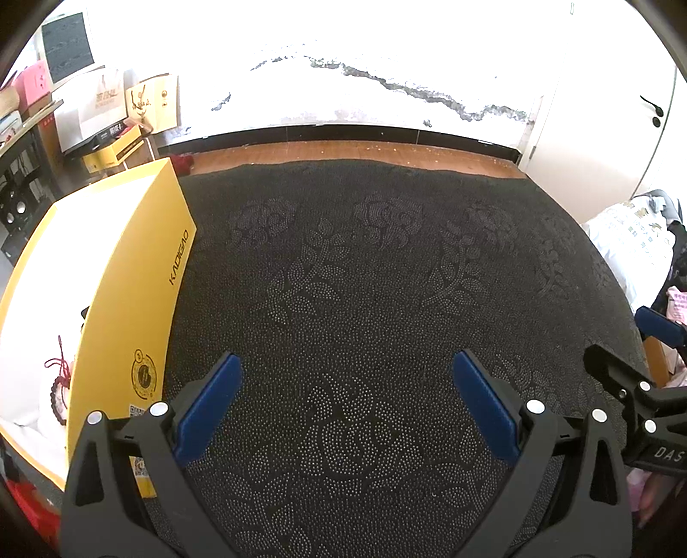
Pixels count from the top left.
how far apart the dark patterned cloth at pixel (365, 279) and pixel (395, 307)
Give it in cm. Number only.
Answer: 4
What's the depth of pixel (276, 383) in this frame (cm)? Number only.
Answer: 19
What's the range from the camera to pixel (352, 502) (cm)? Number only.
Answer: 14
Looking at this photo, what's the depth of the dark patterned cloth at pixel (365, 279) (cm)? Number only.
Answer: 26
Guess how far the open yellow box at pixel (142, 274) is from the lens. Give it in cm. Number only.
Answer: 17
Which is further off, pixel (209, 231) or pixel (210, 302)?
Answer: pixel (209, 231)
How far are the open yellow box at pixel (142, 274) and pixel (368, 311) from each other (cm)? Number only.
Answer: 20
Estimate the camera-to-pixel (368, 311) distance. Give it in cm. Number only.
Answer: 24
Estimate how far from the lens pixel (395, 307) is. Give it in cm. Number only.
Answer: 24
